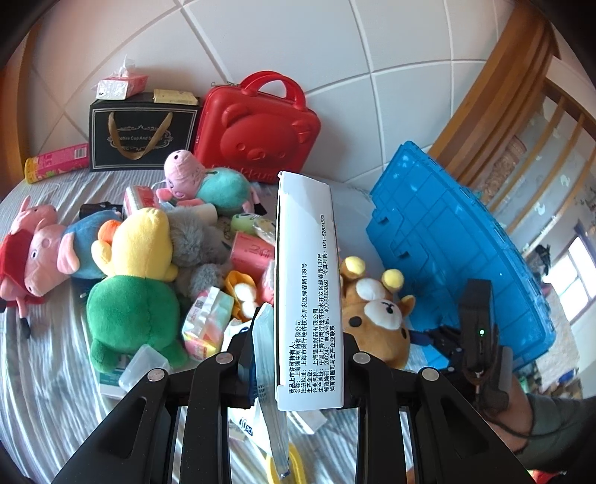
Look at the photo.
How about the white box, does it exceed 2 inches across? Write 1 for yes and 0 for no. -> 0
